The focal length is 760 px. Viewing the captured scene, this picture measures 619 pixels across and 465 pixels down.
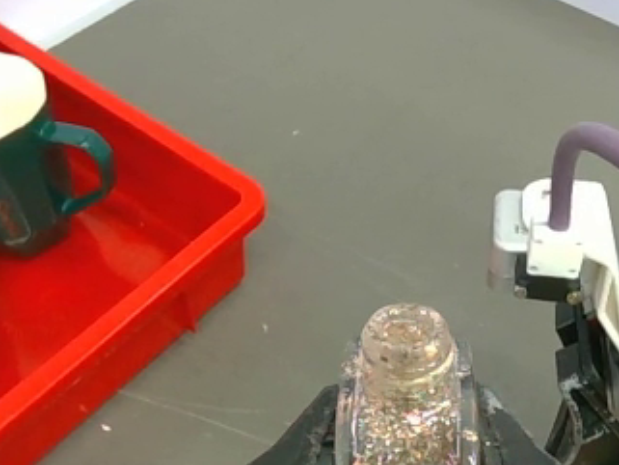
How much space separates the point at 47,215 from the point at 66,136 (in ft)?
0.21

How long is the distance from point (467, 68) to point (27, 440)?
0.47 metres

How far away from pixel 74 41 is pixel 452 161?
0.35 meters

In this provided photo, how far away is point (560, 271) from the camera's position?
0.26 meters

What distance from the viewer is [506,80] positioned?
0.67 meters

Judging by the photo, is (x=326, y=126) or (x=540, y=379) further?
(x=326, y=126)

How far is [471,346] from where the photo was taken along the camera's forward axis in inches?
19.01

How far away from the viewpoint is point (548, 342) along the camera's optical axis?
48.2 centimetres

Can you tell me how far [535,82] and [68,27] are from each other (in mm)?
415

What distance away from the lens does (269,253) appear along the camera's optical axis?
21.13 inches

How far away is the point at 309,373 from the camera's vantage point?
0.47 metres

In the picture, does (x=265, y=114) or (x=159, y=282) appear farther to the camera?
(x=265, y=114)

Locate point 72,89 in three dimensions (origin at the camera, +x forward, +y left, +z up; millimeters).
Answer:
(534, 155, 93)

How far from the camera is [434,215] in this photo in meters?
0.56

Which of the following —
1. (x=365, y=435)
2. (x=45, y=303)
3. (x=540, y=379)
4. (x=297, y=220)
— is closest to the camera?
(x=365, y=435)

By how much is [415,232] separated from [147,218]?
0.624ft

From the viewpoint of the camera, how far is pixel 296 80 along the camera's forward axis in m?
0.67

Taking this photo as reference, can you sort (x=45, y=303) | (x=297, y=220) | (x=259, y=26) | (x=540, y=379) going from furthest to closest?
(x=259, y=26) → (x=297, y=220) → (x=45, y=303) → (x=540, y=379)

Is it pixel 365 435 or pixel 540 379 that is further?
pixel 540 379

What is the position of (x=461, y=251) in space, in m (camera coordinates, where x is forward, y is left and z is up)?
(0.535, -0.110, -0.014)

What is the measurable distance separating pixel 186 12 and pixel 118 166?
0.794 feet

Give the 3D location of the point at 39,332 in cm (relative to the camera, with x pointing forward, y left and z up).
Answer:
(49.3, 16.8, -6.4)

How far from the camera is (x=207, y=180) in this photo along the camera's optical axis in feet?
1.58
